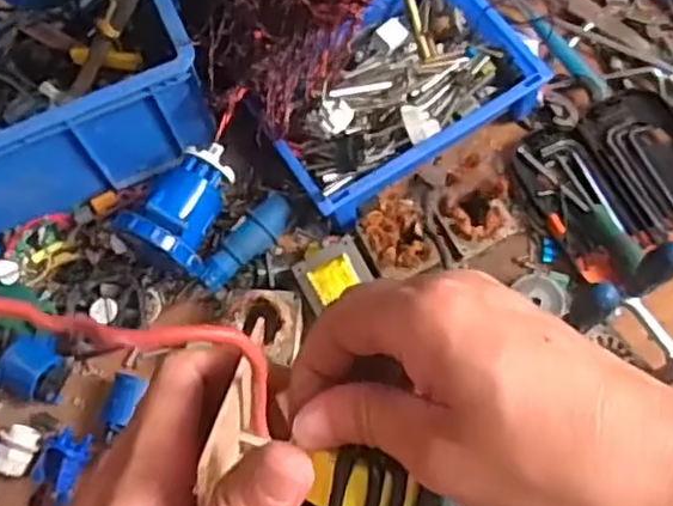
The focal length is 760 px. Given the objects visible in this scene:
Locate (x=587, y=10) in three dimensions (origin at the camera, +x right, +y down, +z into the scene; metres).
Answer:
(0.329, -0.319, 0.964)

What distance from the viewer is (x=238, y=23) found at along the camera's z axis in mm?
798

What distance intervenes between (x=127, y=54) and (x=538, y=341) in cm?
79.8

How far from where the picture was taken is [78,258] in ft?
2.928

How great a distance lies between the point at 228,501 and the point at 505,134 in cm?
78.7

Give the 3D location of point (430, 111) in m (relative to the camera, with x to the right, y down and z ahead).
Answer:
(0.109, -0.164, 0.862)

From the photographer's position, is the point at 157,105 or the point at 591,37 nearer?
the point at 157,105

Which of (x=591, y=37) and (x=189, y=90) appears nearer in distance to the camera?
(x=189, y=90)

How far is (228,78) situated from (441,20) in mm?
274

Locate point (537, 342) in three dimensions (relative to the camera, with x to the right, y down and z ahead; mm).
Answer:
(57, 25, 217)

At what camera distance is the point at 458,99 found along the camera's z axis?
86.5cm

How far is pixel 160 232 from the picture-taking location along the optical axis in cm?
80.0

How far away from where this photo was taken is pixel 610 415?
0.206 metres

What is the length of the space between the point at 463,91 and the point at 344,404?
26.71 inches

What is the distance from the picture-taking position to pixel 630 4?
96.5 centimetres

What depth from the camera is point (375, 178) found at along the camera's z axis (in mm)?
822

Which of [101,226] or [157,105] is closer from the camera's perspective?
[157,105]

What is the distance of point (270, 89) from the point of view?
829 millimetres

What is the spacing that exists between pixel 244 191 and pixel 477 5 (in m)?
0.362

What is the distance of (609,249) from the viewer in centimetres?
82.7

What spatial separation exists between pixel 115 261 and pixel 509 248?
18.14 inches
